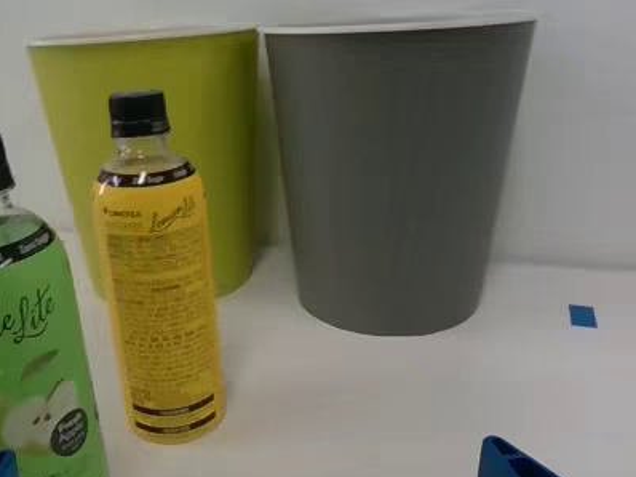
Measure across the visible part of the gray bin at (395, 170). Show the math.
Actual size ≈ 16.2 cm
Edges: (285, 184), (503, 171)
Apparent size = √((503 − 285)² + (184 − 171)²) = 218 px
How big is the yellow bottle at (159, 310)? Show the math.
Actual size ≈ 20.7 cm
Edges: (136, 91), (174, 443)
Apparent size = √((174 − 136)² + (443 − 91)²) = 354 px
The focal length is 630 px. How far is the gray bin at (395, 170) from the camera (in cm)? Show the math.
Distance = focal length × actual size / apparent size = 630 × 16.2 / 218 = 46.8 cm
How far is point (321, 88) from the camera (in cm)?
42.1
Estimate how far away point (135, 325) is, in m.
0.355
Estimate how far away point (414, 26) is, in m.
0.378
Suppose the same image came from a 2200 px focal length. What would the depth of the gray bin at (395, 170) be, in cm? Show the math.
Distance = focal length × actual size / apparent size = 2200 × 16.2 / 218 = 163.5 cm
